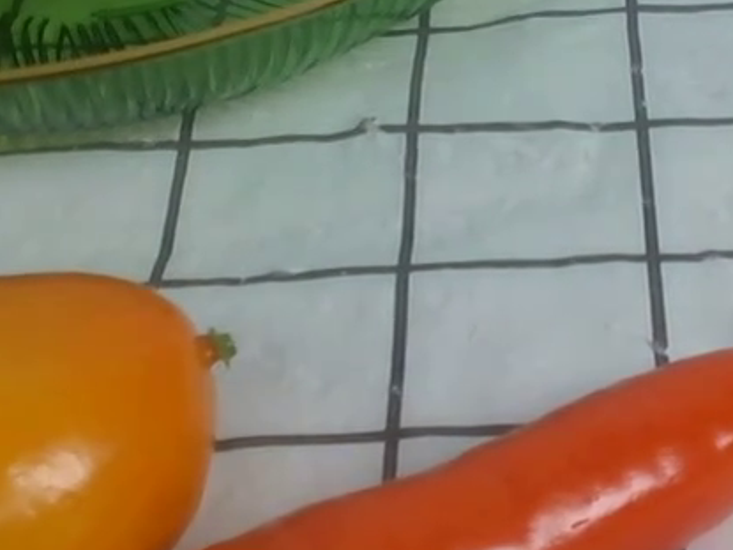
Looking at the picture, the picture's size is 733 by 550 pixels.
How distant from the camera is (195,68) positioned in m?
0.325

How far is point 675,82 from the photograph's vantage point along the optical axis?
1.128 feet

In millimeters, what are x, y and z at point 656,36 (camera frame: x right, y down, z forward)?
(65, -54, 356)

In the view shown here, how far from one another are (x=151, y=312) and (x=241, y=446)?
1.67 inches

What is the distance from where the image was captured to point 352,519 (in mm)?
232

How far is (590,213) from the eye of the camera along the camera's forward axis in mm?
319

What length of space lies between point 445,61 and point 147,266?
83 millimetres

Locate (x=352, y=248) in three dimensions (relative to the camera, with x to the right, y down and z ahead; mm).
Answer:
(-3, -5, 323)

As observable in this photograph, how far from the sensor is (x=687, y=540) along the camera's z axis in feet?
0.815

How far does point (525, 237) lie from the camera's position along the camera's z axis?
0.317m

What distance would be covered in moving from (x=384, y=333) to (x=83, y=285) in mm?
64

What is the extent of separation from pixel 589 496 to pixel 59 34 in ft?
0.670

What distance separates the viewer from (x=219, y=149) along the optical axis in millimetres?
350

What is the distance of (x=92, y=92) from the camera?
0.326 meters

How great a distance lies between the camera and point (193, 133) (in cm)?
35.4

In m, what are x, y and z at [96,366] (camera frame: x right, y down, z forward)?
(-0.039, 0.013, 0.241)
